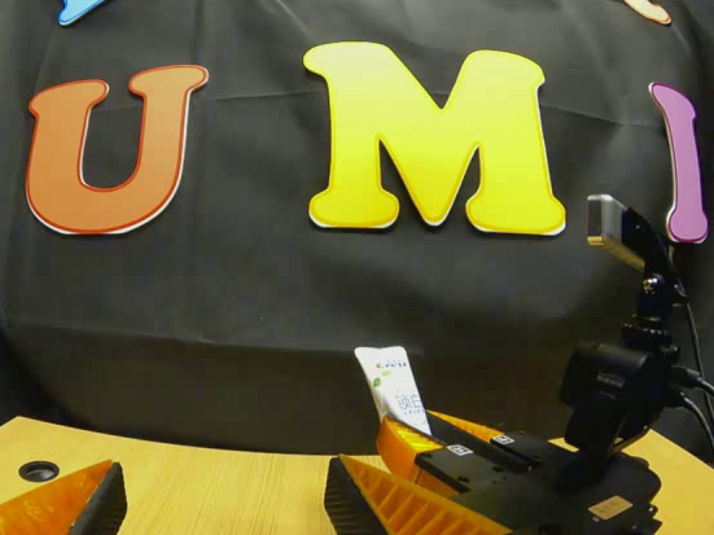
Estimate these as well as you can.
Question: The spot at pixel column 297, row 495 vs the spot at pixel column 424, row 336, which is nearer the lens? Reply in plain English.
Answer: The spot at pixel column 297, row 495.

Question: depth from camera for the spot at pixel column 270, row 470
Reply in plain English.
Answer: Estimated at 405 mm.

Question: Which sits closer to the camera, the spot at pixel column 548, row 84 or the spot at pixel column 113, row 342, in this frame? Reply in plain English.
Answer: Closer: the spot at pixel column 113, row 342

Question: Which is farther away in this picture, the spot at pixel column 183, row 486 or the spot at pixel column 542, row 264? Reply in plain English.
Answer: Probably the spot at pixel column 542, row 264.

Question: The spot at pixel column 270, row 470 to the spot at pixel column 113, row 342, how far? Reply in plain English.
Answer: My estimate is 256 mm.

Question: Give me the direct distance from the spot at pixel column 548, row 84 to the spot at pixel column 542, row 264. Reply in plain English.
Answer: approx 302 mm

